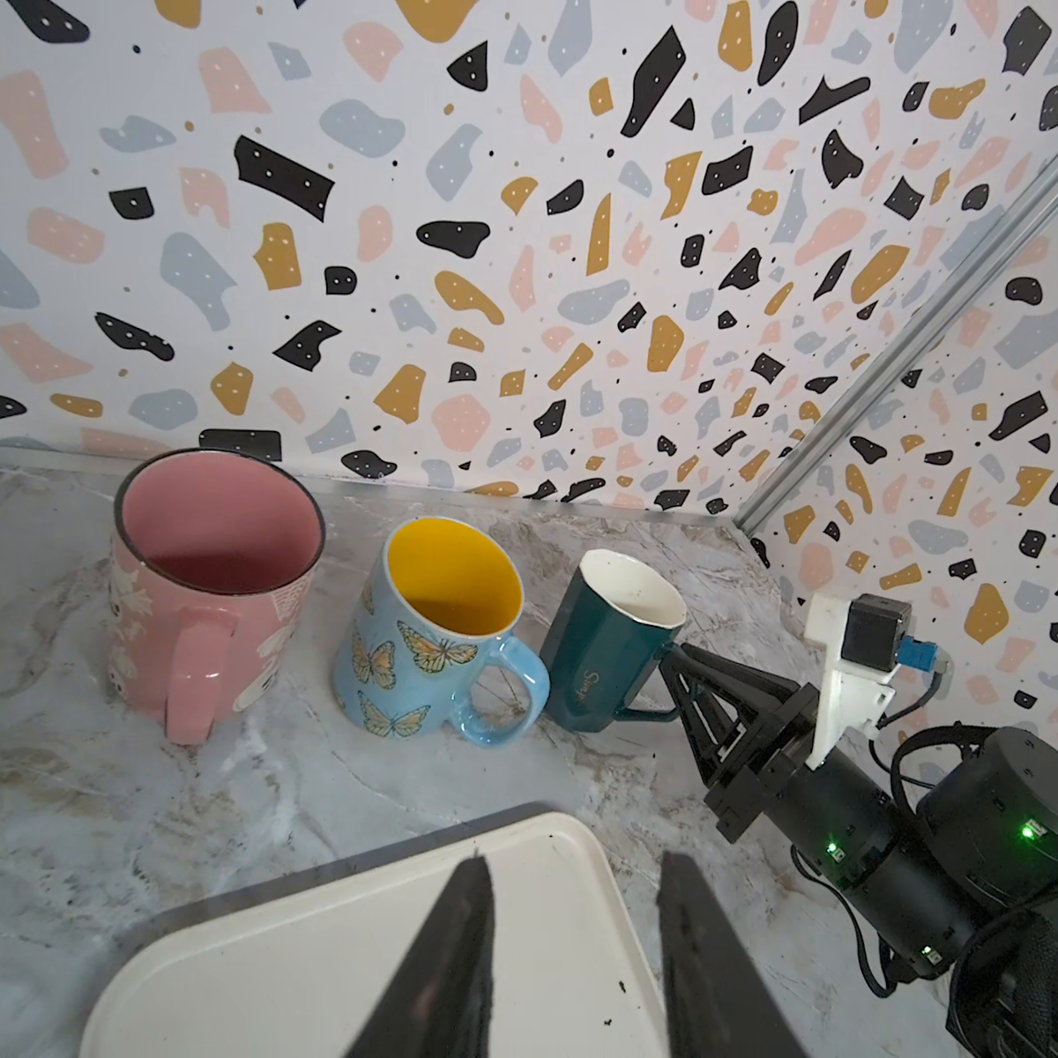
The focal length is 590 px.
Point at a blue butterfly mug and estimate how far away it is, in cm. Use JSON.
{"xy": [416, 619], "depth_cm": 30.7}
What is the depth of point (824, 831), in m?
0.324
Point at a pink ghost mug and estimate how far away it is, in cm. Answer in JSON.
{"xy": [216, 519], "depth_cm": 31.6}
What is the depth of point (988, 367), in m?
0.682
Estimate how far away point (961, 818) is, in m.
0.282
